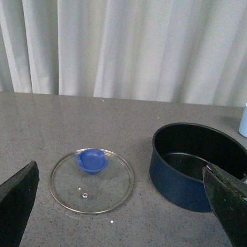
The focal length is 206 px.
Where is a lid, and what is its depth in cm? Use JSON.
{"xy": [91, 180], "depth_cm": 41.2}
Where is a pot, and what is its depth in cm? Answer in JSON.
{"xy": [199, 164], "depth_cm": 45.0}
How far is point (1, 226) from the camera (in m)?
0.070
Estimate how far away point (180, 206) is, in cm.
36.1
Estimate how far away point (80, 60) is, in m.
0.687
